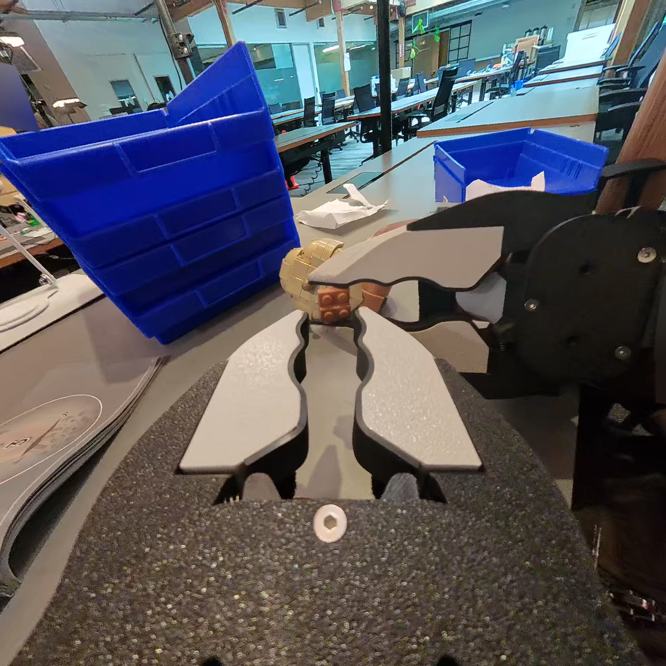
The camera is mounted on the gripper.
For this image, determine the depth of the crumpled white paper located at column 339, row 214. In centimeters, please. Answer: 45.6
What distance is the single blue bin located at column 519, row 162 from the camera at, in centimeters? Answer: 66.8
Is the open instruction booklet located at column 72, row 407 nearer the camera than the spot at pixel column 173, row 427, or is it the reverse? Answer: spot at pixel column 173, row 427
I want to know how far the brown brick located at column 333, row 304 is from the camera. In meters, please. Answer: 0.142
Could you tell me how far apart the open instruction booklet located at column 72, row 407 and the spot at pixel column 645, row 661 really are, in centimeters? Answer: 34.9
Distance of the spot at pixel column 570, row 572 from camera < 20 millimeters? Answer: no
